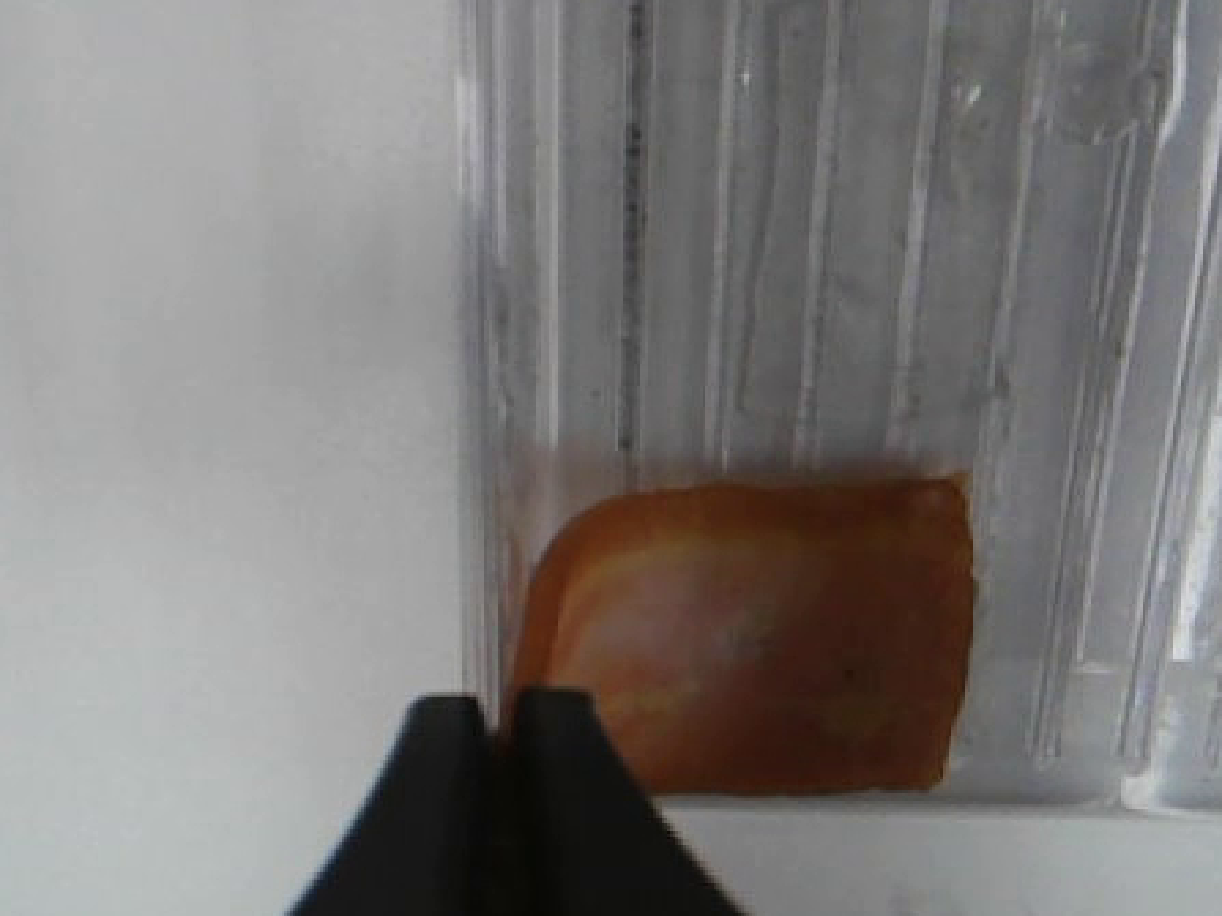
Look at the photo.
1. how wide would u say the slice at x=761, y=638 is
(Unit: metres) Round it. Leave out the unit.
0.05
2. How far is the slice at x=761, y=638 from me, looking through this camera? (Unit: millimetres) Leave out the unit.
168
